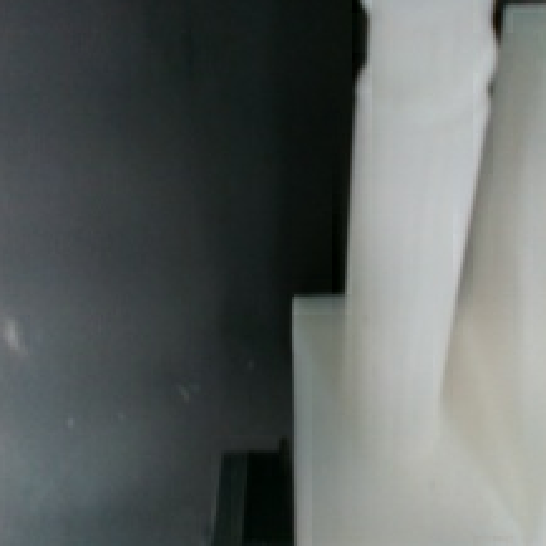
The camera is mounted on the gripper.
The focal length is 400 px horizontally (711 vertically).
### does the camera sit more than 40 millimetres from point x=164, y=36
yes

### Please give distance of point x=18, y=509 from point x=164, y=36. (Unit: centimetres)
Approximately 8.6 centimetres.

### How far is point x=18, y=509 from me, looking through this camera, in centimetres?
The depth is 10.4 centimetres.

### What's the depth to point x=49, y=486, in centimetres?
Roughly 10.1 centimetres from the viewpoint.

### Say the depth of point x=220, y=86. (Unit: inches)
Close to 2.5 inches.

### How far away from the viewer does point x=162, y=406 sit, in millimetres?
Depth: 89 millimetres.

